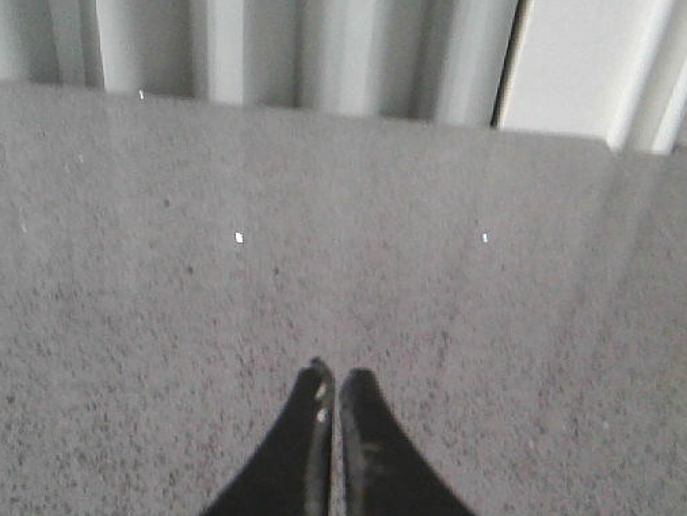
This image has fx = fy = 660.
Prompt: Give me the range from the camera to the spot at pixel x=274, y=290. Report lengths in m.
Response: 0.453 metres

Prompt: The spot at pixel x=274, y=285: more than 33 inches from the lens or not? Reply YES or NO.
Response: NO

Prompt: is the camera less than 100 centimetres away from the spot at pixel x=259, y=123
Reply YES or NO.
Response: YES

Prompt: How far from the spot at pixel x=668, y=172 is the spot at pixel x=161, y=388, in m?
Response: 0.531 metres

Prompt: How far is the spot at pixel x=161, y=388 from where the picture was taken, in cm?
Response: 37.2 centimetres

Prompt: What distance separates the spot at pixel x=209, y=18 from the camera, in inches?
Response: 25.9 inches

